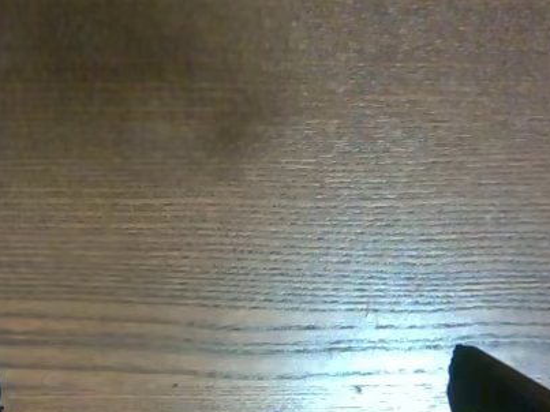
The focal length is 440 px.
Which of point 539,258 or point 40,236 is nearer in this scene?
point 40,236

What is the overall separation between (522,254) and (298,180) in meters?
0.09

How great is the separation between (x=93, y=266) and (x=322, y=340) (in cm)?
9.0

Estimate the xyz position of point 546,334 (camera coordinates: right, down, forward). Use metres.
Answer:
(0.104, 0.050, 0.186)

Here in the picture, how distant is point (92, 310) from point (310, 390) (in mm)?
89

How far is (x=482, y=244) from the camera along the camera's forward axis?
17.4cm

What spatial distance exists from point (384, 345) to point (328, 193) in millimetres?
64

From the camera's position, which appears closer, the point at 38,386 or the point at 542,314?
the point at 38,386

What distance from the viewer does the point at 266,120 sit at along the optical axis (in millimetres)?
153

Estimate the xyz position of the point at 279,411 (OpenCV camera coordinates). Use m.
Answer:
(0.001, 0.080, 0.173)

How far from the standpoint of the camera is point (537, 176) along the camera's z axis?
0.17 meters

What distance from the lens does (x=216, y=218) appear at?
156 mm

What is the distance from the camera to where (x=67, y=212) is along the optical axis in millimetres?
147

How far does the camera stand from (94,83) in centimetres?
14.1

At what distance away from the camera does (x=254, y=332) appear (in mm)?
166

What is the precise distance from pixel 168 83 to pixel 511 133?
121mm

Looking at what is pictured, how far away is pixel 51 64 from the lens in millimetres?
138

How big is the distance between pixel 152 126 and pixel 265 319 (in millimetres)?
82

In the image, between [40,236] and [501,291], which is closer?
[40,236]

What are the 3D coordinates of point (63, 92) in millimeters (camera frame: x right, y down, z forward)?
(-71, -38, 140)

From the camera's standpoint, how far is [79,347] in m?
0.16
